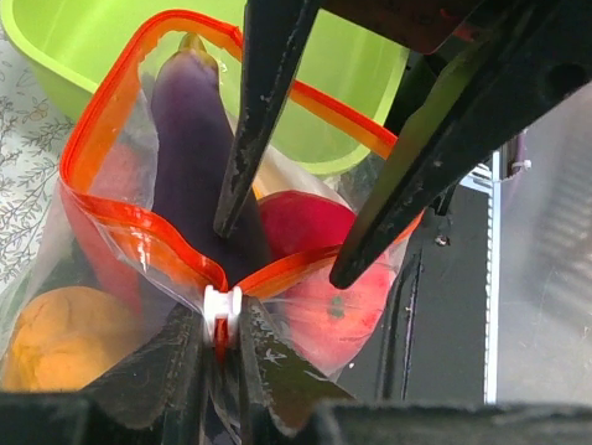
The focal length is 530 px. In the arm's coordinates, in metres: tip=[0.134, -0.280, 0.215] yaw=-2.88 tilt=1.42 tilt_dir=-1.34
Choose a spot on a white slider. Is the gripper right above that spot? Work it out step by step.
White slider: at (222, 305)
Going straight down, the gripper lands at: (160, 440)
Gap right in the picture: about -0.003 m
Gap up in the picture: about -0.007 m, after correcting for the viewing angle (in raw pixels, the point is above the landing spot)
Picture right, in the arm's axes = (cos(yaw), sin(yaw)) = (cos(-2.88), sin(-2.88)) = (-0.966, -0.259)
Picture up, in the arm's axes = (-sin(yaw), cos(yaw)) = (0.259, -0.966)
Move = gap right * picture right + gap up * picture up = -0.003 * (-0.966, -0.259) + (-0.007) * (0.259, -0.966) = (0.001, 0.008) m
Goal = tip + move = (0.134, -0.280) + (0.001, 0.008) = (0.135, -0.272) m
Length of the move = sqrt(0.001^2 + 0.008^2) = 0.008 m
Lined up (within 0.02 m)? 0.008 < 0.02, so yes
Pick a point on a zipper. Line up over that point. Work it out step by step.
Zipper: at (120, 223)
Going straight down, the gripper lands at: (160, 440)
Gap right in the picture: about -0.029 m
Gap up in the picture: about 0.008 m
Picture right, in the arm's axes = (cos(yaw), sin(yaw)) = (cos(-2.88), sin(-2.88)) = (-0.966, -0.259)
Picture up, in the arm's axes = (-sin(yaw), cos(yaw)) = (0.259, -0.966)
Move = gap right * picture right + gap up * picture up = -0.029 * (-0.966, -0.259) + 0.008 * (0.259, -0.966) = (0.030, 0.000) m
Goal = tip + move = (0.134, -0.280) + (0.030, 0.000) = (0.164, -0.280) m
Length of the move = sqrt(0.030^2 + 0.000^2) = 0.030 m
Already lined up (within 0.02 m)? 0.030 >= 0.02, so no
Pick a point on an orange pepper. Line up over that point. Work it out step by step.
Orange pepper: at (53, 334)
Going straight down, the gripper lands at: (160, 440)
Gap right in the picture: about -0.047 m
Gap up in the picture: about -0.002 m
Picture right, in the arm's axes = (cos(yaw), sin(yaw)) = (cos(-2.88), sin(-2.88)) = (-0.966, -0.259)
Picture up, in the arm's axes = (-sin(yaw), cos(yaw)) = (0.259, -0.966)
Move = gap right * picture right + gap up * picture up = -0.047 * (-0.966, -0.259) + (-0.002) * (0.259, -0.966) = (0.045, 0.014) m
Goal = tip + move = (0.134, -0.280) + (0.045, 0.014) = (0.179, -0.266) m
Length of the move = sqrt(0.045^2 + 0.014^2) = 0.047 m
Already lined up (within 0.02 m)? 0.047 >= 0.02, so no
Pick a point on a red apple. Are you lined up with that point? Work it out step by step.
Red apple: at (307, 223)
Going straight down, the gripper lands at: (160, 440)
Gap right in the picture: about 0.040 m
Gap up in the picture: about 0.052 m
Picture right, in the arm's axes = (cos(yaw), sin(yaw)) = (cos(-2.88), sin(-2.88)) = (-0.966, -0.259)
Picture up, in the arm's axes = (-sin(yaw), cos(yaw)) = (0.259, -0.966)
Move = gap right * picture right + gap up * picture up = 0.040 * (-0.966, -0.259) + 0.052 * (0.259, -0.966) = (-0.025, -0.061) m
Goal = tip + move = (0.134, -0.280) + (-0.025, -0.061) = (0.109, -0.341) m
Length of the move = sqrt((-0.025)^2 + (-0.061)^2) = 0.066 m
Lined up (within 0.02 m)? 0.066 >= 0.02, so no
